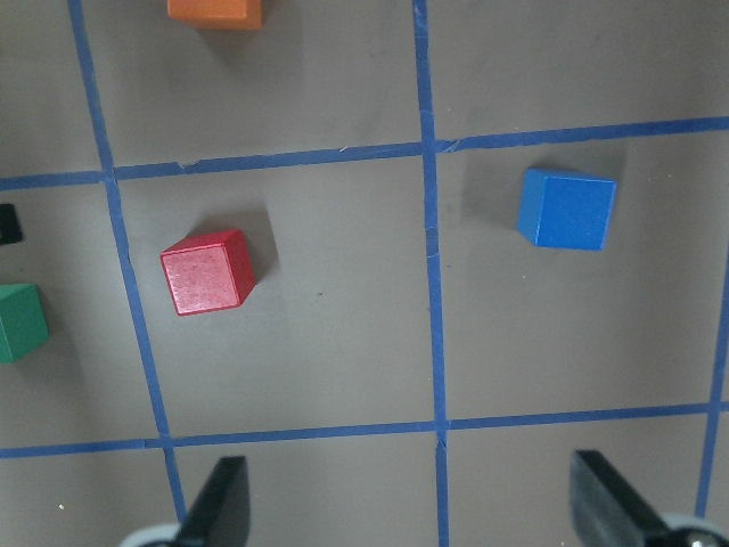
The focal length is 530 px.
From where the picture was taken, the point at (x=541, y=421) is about 0.462m away.
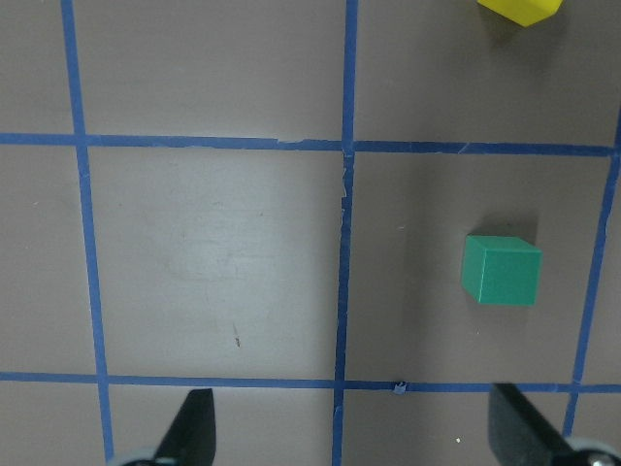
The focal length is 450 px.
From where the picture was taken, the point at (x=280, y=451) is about 0.475m away.
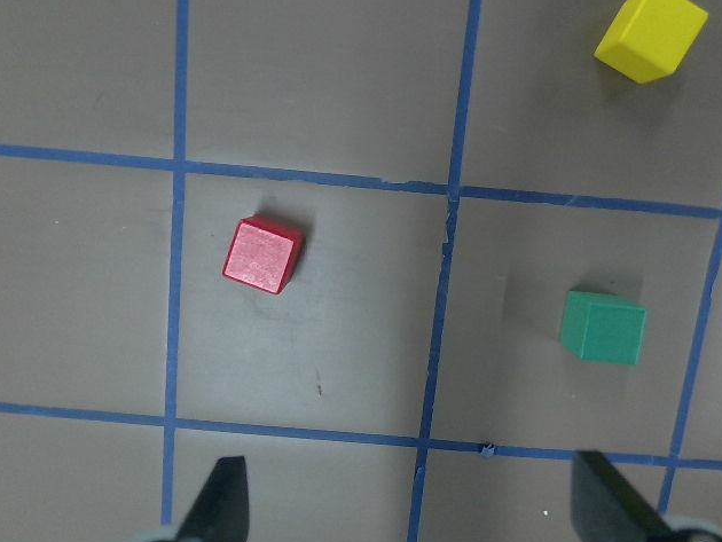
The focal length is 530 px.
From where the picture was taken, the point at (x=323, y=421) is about 0.498m away.
